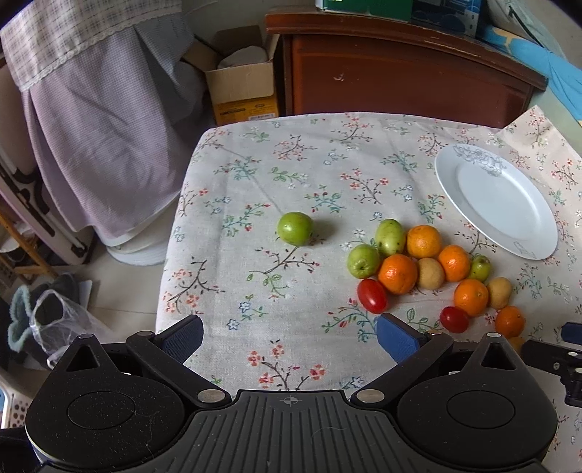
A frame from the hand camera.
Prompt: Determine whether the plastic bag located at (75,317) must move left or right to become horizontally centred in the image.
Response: Right

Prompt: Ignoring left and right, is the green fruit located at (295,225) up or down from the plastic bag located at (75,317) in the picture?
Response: Up

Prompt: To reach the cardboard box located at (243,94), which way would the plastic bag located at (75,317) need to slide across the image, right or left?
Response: Right

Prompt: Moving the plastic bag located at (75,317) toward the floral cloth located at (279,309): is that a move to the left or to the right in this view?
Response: Right

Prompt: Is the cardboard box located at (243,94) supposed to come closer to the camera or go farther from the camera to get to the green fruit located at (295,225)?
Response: Closer

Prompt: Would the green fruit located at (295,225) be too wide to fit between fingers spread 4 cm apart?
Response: No

